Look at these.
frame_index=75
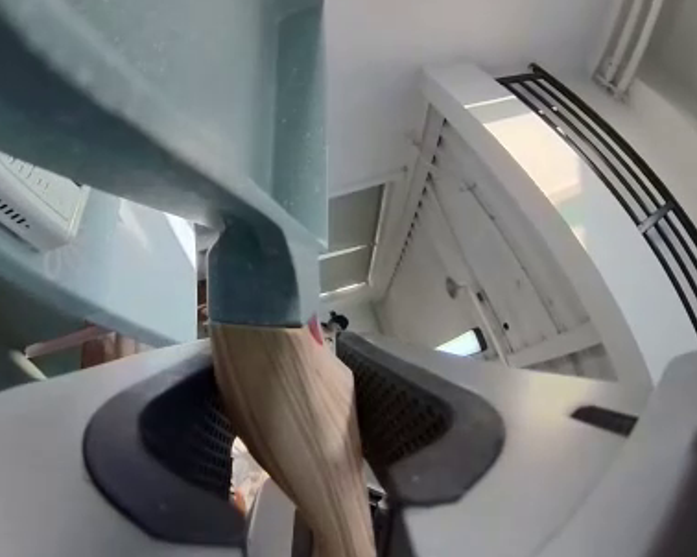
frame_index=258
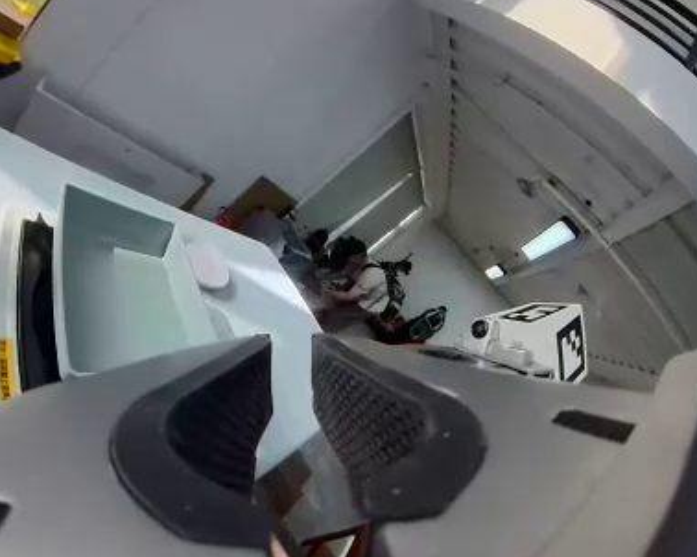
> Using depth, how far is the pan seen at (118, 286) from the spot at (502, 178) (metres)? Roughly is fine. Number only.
3.5
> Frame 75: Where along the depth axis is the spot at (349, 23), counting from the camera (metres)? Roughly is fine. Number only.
1.3
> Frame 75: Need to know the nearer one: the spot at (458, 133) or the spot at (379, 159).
spot at (458, 133)
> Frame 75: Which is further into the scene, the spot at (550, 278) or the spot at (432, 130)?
spot at (432, 130)
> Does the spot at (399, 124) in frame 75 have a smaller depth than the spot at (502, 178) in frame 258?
yes
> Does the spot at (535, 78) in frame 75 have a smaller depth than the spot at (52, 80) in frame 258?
no
